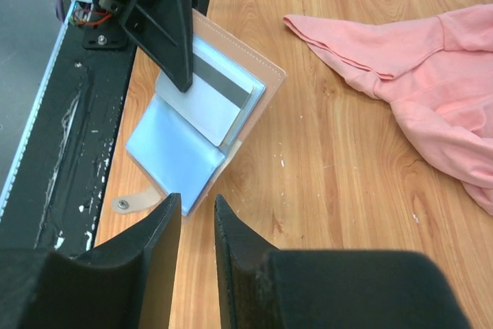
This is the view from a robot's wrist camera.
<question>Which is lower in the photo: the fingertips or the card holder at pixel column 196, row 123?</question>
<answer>The fingertips.</answer>
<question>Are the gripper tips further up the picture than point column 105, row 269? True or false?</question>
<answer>True.</answer>
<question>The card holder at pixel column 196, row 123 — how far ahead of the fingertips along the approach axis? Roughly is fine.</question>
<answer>10 cm.</answer>
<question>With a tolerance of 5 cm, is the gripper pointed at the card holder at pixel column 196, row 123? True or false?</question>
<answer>True.</answer>
